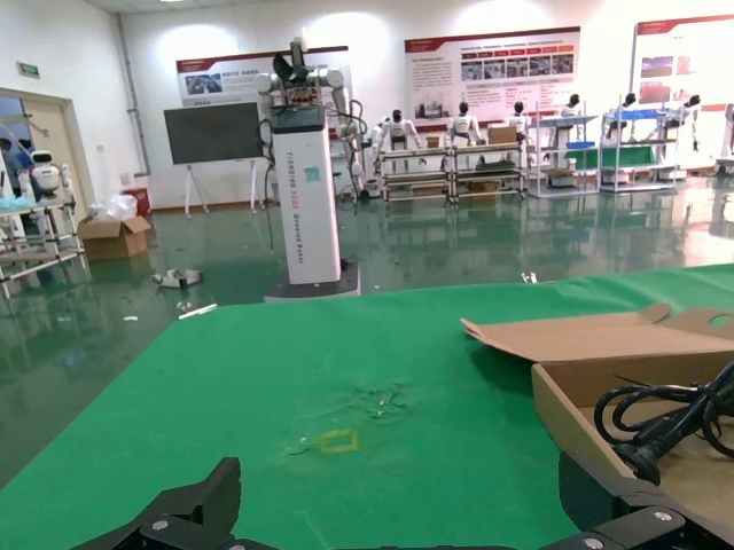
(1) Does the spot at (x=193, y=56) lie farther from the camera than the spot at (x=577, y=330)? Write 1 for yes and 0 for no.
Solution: 1
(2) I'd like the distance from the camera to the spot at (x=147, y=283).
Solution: Depth: 3.94 m.
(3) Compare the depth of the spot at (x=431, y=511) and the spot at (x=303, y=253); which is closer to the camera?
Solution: the spot at (x=431, y=511)
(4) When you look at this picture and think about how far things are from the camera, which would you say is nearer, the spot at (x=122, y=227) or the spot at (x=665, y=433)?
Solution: The spot at (x=665, y=433) is the nearer one.
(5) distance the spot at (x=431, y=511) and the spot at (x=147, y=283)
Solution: I'd say 4.07 m.
